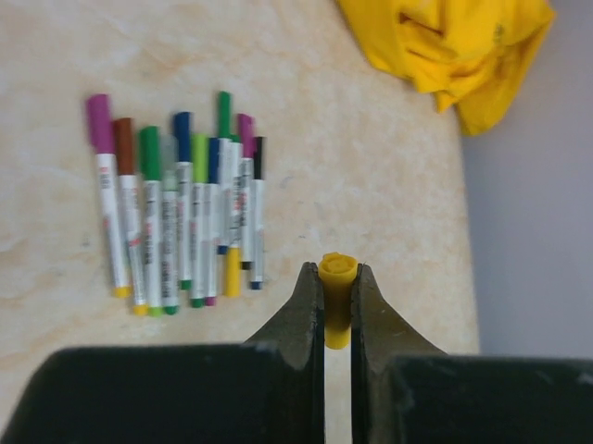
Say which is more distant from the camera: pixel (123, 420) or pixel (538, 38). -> pixel (538, 38)
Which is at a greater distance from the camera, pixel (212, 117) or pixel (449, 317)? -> pixel (449, 317)
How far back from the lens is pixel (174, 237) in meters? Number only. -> 0.313
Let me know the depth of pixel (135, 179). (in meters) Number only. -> 0.306
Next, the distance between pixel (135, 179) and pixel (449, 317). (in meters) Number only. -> 0.502
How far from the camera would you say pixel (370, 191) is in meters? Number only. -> 0.499
